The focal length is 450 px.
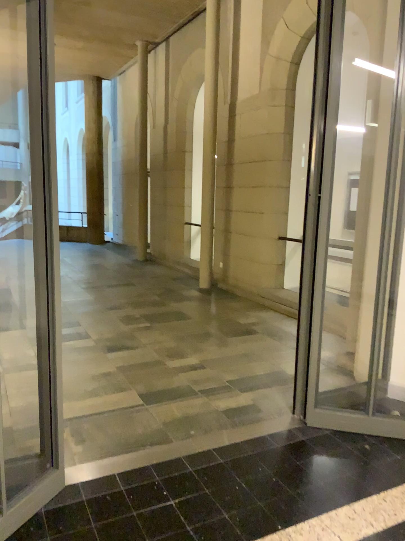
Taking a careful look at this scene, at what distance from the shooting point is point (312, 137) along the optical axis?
9.51 feet

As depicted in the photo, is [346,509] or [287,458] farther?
[287,458]

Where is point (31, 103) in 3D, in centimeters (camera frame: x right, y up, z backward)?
(-78, 74, -207)

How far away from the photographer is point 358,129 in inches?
109

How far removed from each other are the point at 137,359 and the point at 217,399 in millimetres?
1052

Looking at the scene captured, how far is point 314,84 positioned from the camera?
9.42 feet

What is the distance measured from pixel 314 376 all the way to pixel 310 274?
691mm

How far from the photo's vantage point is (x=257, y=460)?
266 centimetres

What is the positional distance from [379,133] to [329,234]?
68 centimetres

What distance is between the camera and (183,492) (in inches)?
92.9

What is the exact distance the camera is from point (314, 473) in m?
2.55

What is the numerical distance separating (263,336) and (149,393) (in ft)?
6.06

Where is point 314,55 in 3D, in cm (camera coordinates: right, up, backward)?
(72, 134, -287)

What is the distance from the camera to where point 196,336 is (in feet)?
16.1

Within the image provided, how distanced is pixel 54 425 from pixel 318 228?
1.94 metres

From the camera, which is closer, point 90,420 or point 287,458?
point 287,458

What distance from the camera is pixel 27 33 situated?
209 centimetres

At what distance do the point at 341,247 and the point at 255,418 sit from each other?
4.39 feet

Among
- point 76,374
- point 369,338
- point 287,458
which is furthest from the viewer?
point 76,374

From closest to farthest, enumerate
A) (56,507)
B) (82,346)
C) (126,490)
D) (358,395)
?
(56,507), (126,490), (358,395), (82,346)

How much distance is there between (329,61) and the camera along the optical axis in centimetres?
275

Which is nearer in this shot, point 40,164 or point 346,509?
point 40,164

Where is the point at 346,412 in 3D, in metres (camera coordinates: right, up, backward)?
(0.98, -1.00, -3.04)
